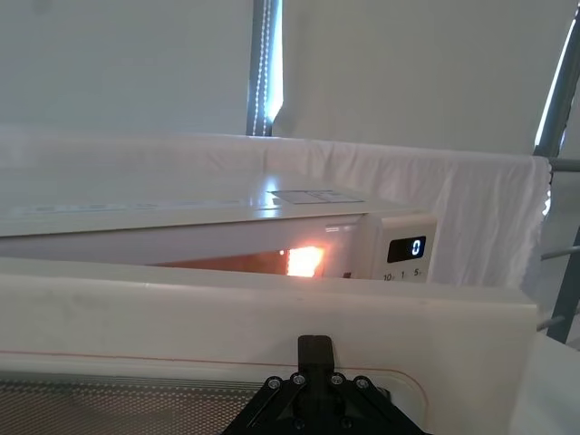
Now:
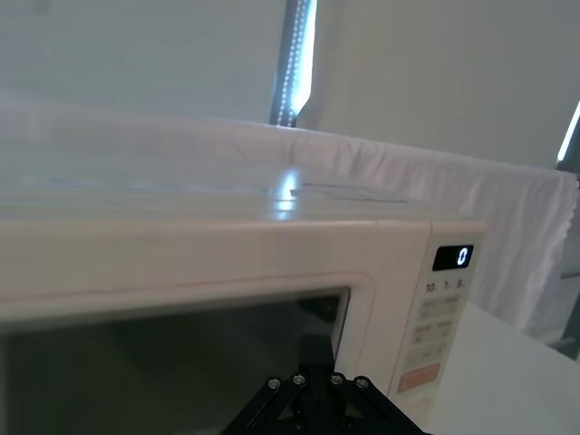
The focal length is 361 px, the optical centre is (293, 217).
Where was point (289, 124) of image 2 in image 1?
[264, 132]
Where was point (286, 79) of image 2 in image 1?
[258, 89]
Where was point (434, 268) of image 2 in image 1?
[389, 260]
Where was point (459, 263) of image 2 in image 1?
[413, 254]
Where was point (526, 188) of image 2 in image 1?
[499, 175]
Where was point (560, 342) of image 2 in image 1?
[550, 321]
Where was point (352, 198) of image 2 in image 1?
[311, 202]
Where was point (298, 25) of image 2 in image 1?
[266, 36]
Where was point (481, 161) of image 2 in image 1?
[452, 153]
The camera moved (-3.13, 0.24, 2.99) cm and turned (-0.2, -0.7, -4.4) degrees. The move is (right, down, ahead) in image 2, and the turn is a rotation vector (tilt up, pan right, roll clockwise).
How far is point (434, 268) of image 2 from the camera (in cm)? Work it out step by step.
Same point in image 1: (389, 260)
Lens distortion: small
Without the rotation = (389, 260) rotated by (0.2, 0.7, 4.4) degrees = (390, 266)
Disparity in x = 390 - 434 = -44 px
Pixels from centre = 390 - 293 = 97 px
Depth = (focal length × move right - pixels from centre × move ahead) / disparity = (361 × (-3.13) - 97 × 2.99) / (-44) = (-1129.93 - 290.03) / (-44) = -1419.96 / (-44) = 32.3 cm
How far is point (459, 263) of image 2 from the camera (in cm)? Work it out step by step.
Same point in image 1: (413, 254)
Lens distortion: small
Without the rotation = (413, 254) rotated by (0.2, 0.7, 4.4) degrees = (415, 262)
Disparity in x = 415 - 459 = -44 px
Pixels from centre = 415 - 293 = 122 px
Depth = (focal length × move right - pixels from centre × move ahead) / disparity = (361 × (-3.13) - 122 × 2.99) / (-44) = (-1129.93 - 364.78) / (-44) = -1494.71 / (-44) = 34.0 cm
